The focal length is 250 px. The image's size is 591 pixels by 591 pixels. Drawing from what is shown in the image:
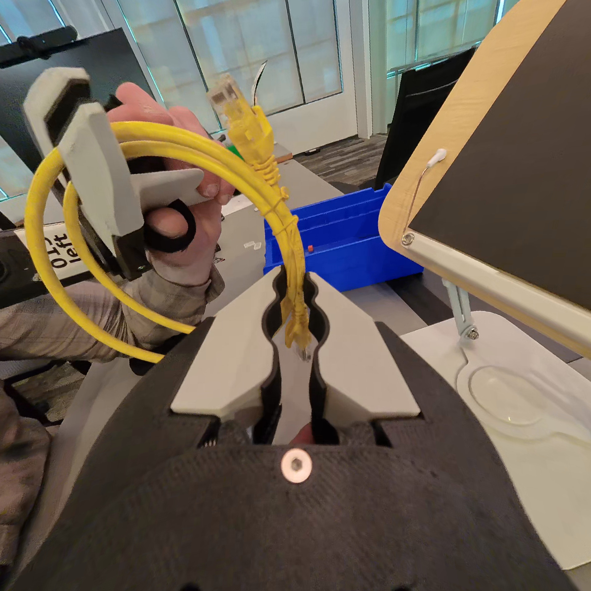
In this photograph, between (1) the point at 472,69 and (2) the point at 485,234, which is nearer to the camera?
(2) the point at 485,234

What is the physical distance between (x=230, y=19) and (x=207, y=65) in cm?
65.5

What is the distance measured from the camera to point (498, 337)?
315 millimetres

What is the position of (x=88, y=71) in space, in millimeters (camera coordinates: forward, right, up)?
(2502, -2086, 2263)

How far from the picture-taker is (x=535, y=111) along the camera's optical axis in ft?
0.59

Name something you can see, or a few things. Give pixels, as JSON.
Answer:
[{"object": "coiled yellow cable", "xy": [198, 153]}]

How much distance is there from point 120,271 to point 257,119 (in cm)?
14.1

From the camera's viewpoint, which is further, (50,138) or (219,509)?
(50,138)

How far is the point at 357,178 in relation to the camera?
3036 mm

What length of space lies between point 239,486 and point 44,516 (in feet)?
1.40

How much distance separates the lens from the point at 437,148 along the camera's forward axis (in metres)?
0.24

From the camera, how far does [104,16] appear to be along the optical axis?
3.14 metres

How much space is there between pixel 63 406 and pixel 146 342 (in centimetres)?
157.7

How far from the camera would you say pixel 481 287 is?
0.550 ft

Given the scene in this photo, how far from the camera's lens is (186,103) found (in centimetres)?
401.7

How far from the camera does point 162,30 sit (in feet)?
11.49

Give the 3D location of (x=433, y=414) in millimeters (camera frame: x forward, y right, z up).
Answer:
(63, 35, -30)

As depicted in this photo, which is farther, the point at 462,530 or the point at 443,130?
the point at 443,130
